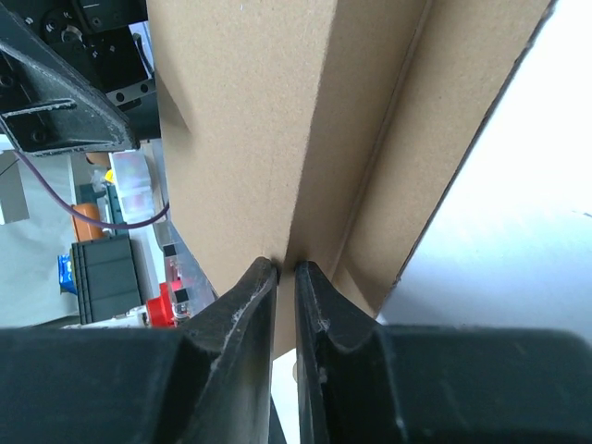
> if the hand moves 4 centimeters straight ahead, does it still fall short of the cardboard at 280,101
No
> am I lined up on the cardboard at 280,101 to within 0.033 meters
No
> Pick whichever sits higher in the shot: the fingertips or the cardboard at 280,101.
The cardboard at 280,101
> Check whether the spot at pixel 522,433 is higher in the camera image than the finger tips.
No
